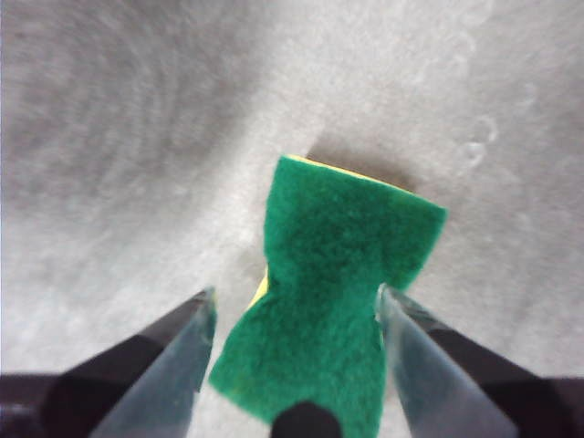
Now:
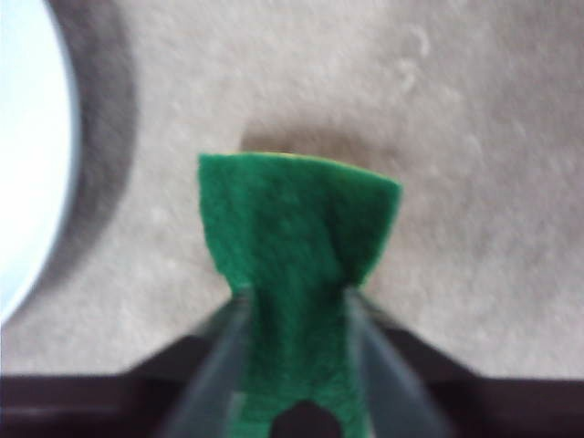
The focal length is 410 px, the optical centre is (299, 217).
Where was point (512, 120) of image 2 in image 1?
[558, 206]
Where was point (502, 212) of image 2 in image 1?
[541, 282]
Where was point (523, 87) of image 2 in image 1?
[571, 180]
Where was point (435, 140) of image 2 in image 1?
[491, 212]
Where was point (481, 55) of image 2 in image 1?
[538, 148]
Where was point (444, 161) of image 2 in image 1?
[496, 230]
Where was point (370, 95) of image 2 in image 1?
[440, 165]
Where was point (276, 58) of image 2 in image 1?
[366, 123]
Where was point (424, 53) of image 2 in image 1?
[491, 139]
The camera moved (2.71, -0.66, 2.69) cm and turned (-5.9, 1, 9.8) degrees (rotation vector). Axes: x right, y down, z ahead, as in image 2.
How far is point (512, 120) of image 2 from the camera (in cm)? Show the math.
Same point in image 1: (558, 206)
Lens distortion: small
Corrected for the turn = (558, 206) rotated by (5.9, -1, -9.8) degrees = (542, 120)
Disparity in x = 542 - 512 = 30 px
Pixels from centre = 542 - 299 = 243 px
Depth = (focal length * move right - pixels from centre * move ahead) / disparity = (410 * 2.71 - 243 * 2.69) / 30 = (1111.1 - 653.67) / 30 = 457.43 / 30 = 15.2 cm
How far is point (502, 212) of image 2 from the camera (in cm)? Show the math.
Same point in image 1: (541, 282)
Lens distortion: small
Corrected for the turn = (541, 282) rotated by (5.9, -1, -9.8) degrees = (534, 198)
Disparity in x = 534 - 502 = 32 px
Pixels from centre = 534 - 299 = 235 px
Depth = (focal length * move right - pixels from centre * move ahead) / disparity = (410 * 2.71 - 235 * 2.69) / 32 = (1111.1 - 632.15) / 32 = 478.95 / 32 = 15.0 cm
